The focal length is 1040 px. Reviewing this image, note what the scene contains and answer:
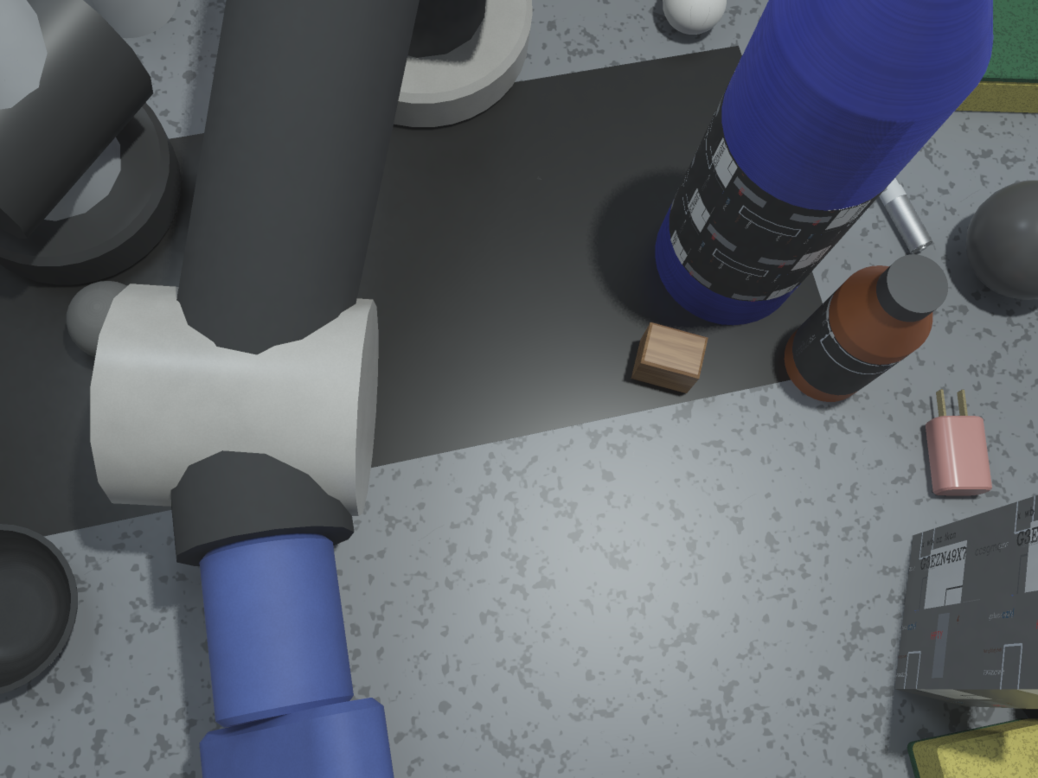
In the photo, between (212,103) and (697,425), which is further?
(697,425)

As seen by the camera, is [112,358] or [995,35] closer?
[112,358]

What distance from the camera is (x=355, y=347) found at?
1.481ft

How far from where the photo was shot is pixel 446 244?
0.62 meters

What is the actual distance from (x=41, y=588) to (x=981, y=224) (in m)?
0.56

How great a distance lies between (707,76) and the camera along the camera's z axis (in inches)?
26.13

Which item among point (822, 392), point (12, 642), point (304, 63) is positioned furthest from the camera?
point (822, 392)

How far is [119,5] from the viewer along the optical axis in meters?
0.61

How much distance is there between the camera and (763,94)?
0.43 m

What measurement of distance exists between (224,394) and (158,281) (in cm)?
19.1

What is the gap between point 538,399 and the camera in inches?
23.48

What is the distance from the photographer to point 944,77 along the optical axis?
0.39 meters

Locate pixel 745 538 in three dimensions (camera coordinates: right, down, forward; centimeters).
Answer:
(12.7, 8.4, 58.3)

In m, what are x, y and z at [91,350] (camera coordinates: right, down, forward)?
(-0.229, -0.021, 0.557)

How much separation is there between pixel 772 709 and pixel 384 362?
28.6 cm

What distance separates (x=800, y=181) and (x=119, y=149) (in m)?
0.37

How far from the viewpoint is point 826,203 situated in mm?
463
